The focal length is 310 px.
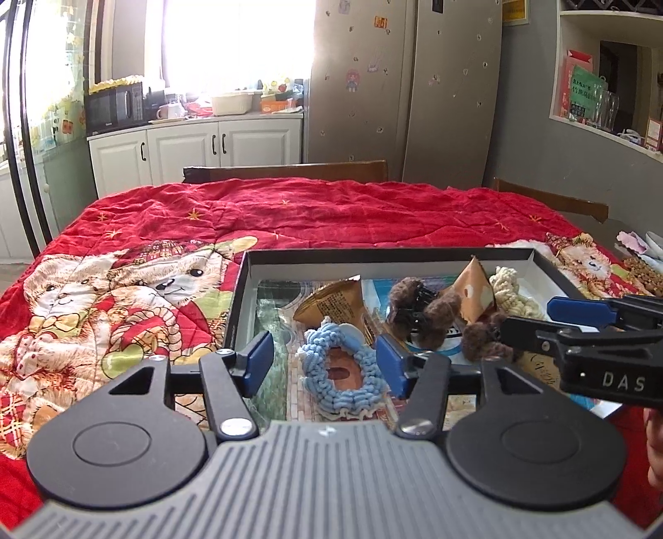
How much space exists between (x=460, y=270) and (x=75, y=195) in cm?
217.5

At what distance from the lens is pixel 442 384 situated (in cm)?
7.9

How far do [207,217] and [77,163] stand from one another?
1876 millimetres

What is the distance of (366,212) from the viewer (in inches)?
16.91

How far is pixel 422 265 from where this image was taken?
292mm

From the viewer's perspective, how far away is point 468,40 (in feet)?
3.412

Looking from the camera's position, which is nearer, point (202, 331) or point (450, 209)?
point (202, 331)

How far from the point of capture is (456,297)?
0.685 feet

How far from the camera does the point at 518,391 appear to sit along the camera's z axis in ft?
0.249

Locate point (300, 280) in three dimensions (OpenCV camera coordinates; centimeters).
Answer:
(-2.5, 1.6, 28.0)

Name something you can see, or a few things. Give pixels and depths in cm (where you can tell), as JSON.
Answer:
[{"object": "blue rope ring", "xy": [344, 369]}, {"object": "cream rope ring", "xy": [511, 290]}, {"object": "black box", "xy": [414, 253], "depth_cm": 28.7}, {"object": "fridge", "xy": [406, 83], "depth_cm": 115.4}]

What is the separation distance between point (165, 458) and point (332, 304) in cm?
17.5

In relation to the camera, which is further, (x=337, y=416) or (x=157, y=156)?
(x=157, y=156)

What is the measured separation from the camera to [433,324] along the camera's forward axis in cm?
20.1

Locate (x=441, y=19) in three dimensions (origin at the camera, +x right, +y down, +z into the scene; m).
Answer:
(0.507, -1.087, 0.986)

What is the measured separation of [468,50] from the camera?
1.069m

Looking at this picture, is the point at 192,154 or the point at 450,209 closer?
the point at 450,209

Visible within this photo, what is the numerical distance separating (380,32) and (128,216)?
3.992ft
